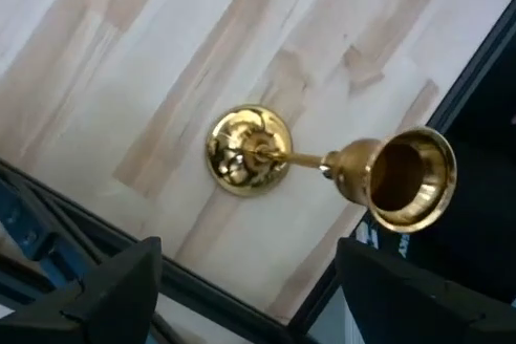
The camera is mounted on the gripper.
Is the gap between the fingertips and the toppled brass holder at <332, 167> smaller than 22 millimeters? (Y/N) N
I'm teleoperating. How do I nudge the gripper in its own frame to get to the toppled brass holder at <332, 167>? right 33 millimeters / up 20 millimeters / forward 28 millimeters
